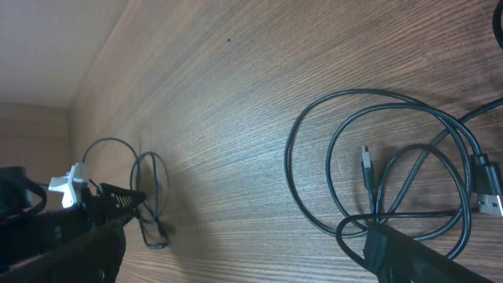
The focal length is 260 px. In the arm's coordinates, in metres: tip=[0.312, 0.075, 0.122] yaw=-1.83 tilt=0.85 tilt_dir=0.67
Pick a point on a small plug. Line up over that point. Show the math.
Small plug: at (488, 181)
Where the gripper would land: (366, 192)
Offset right in the image ≈ 0.066 m
Offset up in the image ≈ 0.015 m
Image right, in the arm's axes = (cos(yaw), sin(yaw)) = (cos(-1.83), sin(-1.83)) = (-0.256, -0.967)
Image up, in the arm's axes = (-sin(yaw), cos(yaw)) = (0.967, -0.256)
Move = offset right × image right + offset up × image up = 0.066 × (-0.256, -0.967) + 0.015 × (0.967, -0.256) = (-0.002, -0.068) m
Goal = tip + move = (0.312, 0.075) + (-0.002, -0.068) = (0.310, 0.007) m
Length of the move = √((-0.002)² + (-0.068)²) = 0.068 m
Already lined up (within 0.02 m)? 0.068 ≥ 0.02, so no
